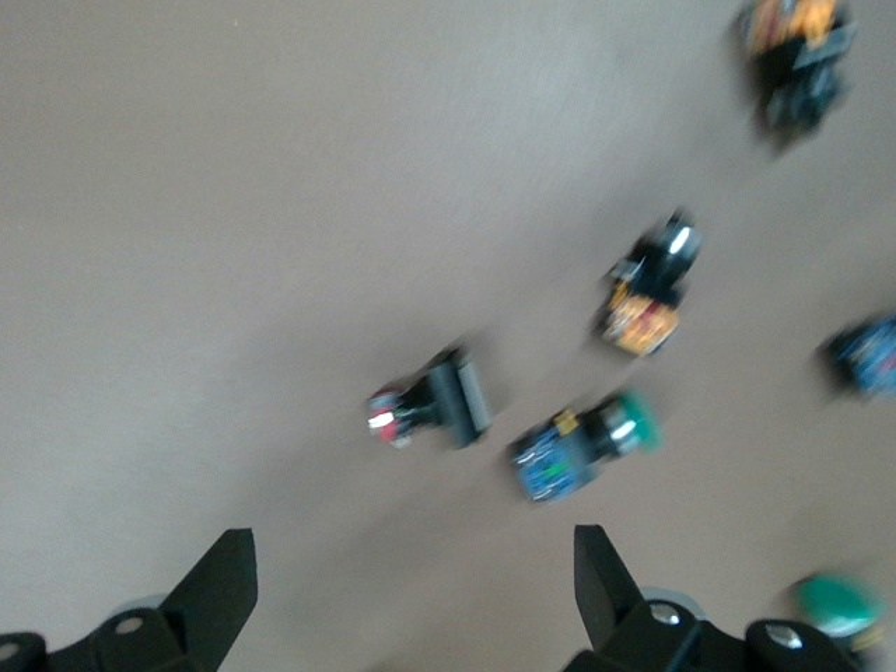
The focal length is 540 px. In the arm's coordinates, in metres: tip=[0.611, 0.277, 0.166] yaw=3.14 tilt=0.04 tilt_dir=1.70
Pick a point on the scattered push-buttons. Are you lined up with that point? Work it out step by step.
Scattered push-buttons: at (429, 398)
Spot straight below the gripper: (427, 406)
Gap right in the image ≈ 0.001 m
Gap up in the image ≈ 0.005 m
Image right, in the arm's axes = (cos(yaw), sin(yaw)) = (cos(3.14), sin(3.14)) = (-1.000, 0.002)
Image up, in the arm's axes = (-sin(yaw), cos(yaw)) = (-0.002, -1.000)
Move = gap right × image right + gap up × image up = 0.001 × (-1.000, 0.002) + 0.005 × (-0.002, -1.000) = (-0.001, -0.005) m
Target = tip + move = (0.611, 0.277) + (-0.001, -0.005) = (0.610, 0.272) m
Distance to move = √((-0.001)² + (-0.005)²) = 0.005 m
Lined up (within 0.02 m)? 0.005 < 0.02, so yes
